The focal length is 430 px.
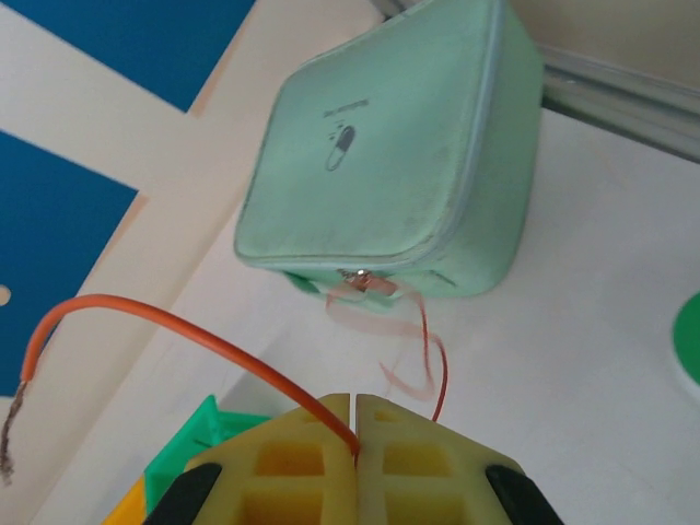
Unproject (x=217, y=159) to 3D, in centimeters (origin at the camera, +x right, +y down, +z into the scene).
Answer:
(-18.3, -14.5, 60.0)

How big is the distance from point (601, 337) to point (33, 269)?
666 millimetres

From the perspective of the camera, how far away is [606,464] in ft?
0.755

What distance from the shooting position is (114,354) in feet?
2.339

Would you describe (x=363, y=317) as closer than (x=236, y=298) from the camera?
Yes

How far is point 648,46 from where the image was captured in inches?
11.47

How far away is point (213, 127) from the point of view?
22.62 inches

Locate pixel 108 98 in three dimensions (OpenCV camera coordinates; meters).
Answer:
(-0.282, -0.193, 0.503)

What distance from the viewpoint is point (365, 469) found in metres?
0.062

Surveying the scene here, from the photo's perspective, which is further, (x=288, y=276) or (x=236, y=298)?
(x=236, y=298)

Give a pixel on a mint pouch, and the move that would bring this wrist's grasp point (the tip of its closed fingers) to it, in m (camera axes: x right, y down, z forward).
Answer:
[394,142], offset (0.032, -0.119, 0.211)

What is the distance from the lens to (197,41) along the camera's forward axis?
0.508 meters

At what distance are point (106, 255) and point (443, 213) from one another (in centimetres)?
54.0

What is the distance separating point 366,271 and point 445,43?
170mm

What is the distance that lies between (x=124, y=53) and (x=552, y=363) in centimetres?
53.3

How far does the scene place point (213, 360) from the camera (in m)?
0.544

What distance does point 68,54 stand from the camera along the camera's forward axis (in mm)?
464
